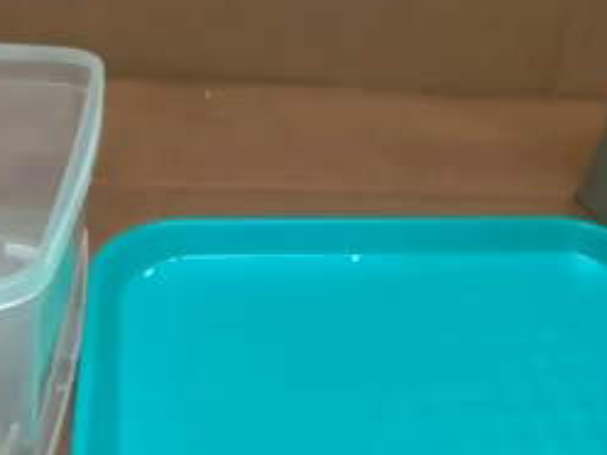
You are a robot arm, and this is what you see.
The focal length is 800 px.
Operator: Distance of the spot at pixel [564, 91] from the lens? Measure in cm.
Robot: 64.9
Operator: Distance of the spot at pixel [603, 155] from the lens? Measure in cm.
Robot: 49.2
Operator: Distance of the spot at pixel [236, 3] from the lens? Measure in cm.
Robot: 58.0
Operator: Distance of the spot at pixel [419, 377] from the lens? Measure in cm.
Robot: 35.2
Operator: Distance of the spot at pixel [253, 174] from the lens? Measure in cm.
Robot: 49.5
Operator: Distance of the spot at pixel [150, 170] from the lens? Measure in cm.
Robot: 48.4
